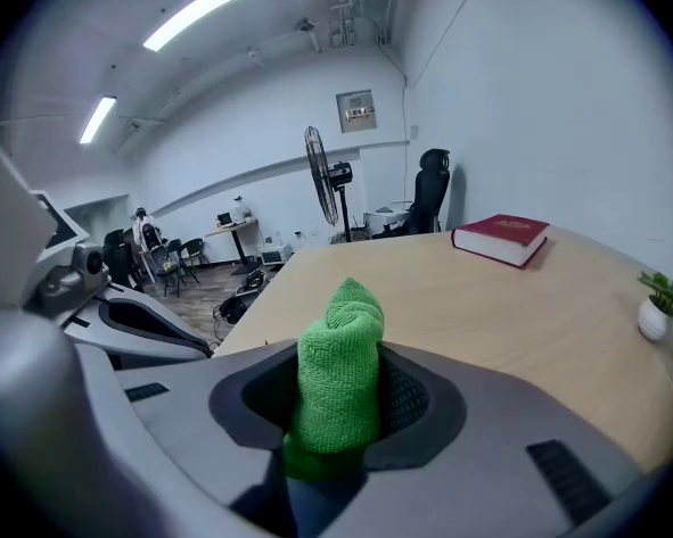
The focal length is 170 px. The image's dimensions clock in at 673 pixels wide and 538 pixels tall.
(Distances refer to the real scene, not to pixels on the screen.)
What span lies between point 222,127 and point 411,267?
127.11 inches

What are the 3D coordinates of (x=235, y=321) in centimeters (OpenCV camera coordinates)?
(-89.8, 47.7, 140.2)

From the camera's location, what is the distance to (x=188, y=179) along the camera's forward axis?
2268mm

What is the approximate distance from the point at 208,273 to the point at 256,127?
254.4 centimetres

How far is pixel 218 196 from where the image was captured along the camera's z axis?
2.44 m

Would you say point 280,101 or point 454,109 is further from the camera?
point 280,101

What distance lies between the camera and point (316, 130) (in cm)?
102.9

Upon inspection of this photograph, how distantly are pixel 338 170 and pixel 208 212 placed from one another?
2716mm

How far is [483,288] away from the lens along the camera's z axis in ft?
0.73

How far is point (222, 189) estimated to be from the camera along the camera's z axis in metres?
2.38

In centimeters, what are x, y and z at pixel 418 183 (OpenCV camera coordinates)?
(57.0, -58.6, 104.7)

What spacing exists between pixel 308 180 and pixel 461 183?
6.245ft

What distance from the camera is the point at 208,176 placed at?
88.25 inches

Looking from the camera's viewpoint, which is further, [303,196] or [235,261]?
[235,261]

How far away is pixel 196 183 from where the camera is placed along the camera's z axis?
2303mm

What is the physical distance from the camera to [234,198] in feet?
8.01

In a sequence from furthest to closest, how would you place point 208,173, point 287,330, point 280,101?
1. point 208,173
2. point 280,101
3. point 287,330

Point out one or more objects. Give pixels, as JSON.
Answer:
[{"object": "green cloth", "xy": [341, 358]}]
